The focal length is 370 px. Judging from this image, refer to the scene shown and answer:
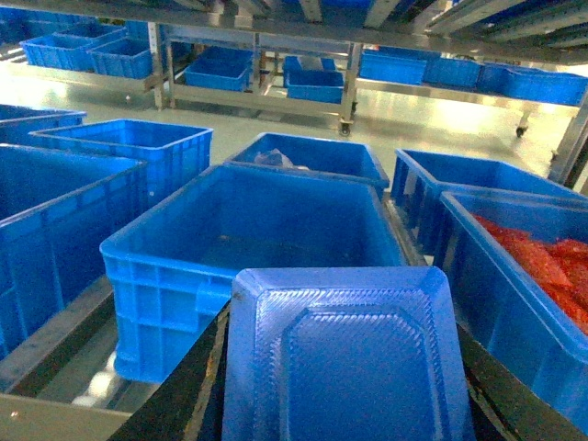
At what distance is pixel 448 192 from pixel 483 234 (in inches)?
9.35

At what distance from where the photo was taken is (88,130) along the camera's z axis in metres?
1.030

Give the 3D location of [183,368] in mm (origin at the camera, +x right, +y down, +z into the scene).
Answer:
(-22, 26, 68)

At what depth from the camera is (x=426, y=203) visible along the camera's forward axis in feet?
2.663

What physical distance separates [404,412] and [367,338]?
0.014 m

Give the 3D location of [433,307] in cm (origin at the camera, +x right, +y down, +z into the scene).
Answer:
(2.4, 1.4, 6.8)

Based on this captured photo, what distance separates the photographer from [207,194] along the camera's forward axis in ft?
2.209

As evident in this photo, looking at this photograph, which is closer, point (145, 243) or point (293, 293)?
point (293, 293)

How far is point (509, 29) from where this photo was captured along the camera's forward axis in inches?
31.83

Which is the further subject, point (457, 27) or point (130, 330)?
point (457, 27)

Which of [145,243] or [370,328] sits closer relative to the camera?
[370,328]

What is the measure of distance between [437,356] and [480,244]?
49.4 centimetres

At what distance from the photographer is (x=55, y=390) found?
1.345 feet

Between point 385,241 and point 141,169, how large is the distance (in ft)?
1.567

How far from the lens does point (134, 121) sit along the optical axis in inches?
46.85

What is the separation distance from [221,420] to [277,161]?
3.008 ft

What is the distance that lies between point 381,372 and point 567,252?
0.736 m

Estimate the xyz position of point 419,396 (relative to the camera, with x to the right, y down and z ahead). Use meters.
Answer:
(0.021, 0.029, 0.064)

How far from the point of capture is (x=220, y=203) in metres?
0.757

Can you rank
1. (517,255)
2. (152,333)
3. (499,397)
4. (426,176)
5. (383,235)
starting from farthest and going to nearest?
(426,176) → (517,255) → (383,235) → (152,333) → (499,397)

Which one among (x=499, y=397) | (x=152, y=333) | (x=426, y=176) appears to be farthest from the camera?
(x=426, y=176)

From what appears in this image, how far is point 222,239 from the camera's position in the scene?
776mm

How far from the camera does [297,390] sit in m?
0.063
